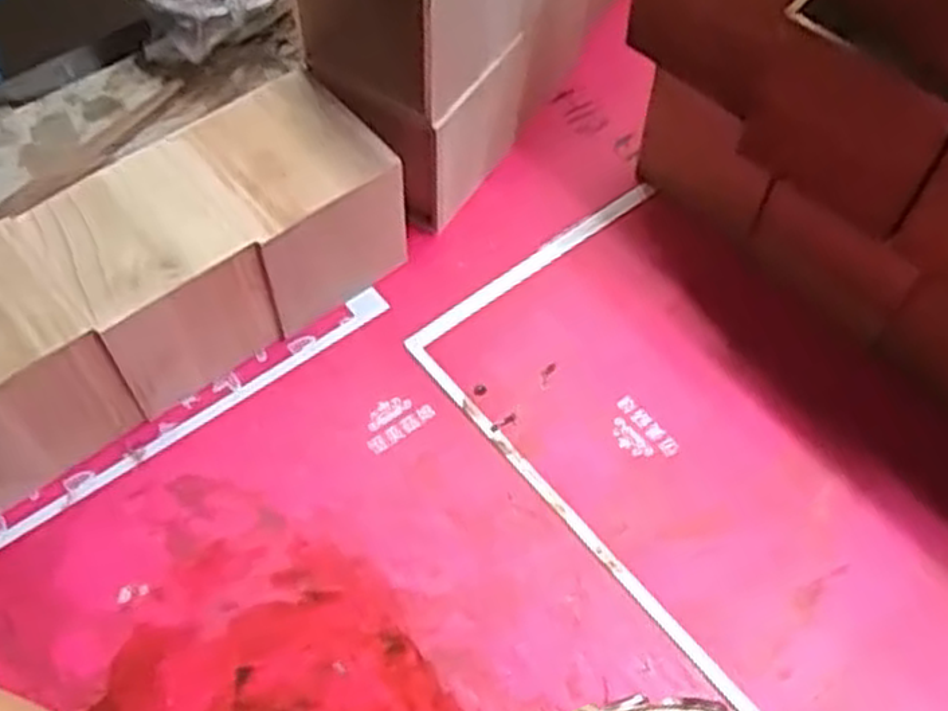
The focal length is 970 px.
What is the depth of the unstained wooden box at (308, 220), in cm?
78.0
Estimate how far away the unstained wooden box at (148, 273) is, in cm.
73.3
